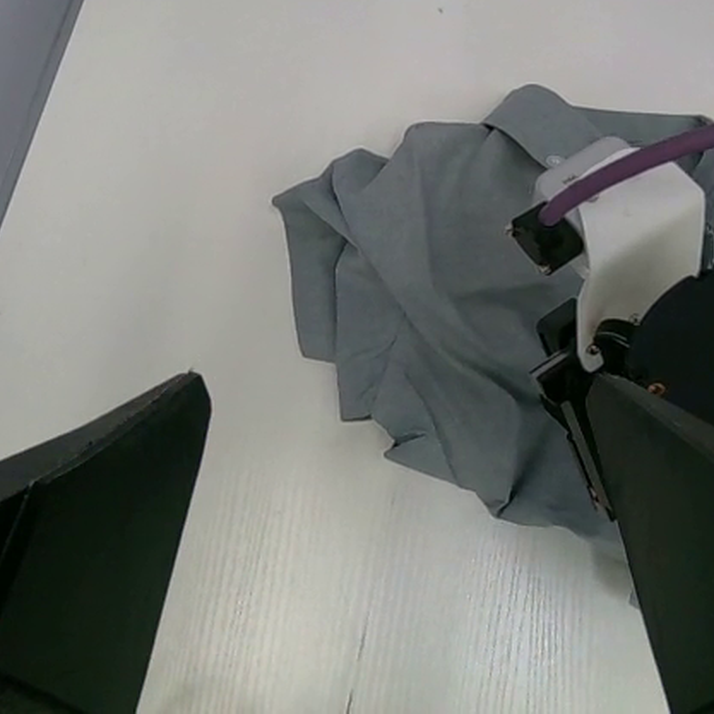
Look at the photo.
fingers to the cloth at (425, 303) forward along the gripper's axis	16.2 centimetres
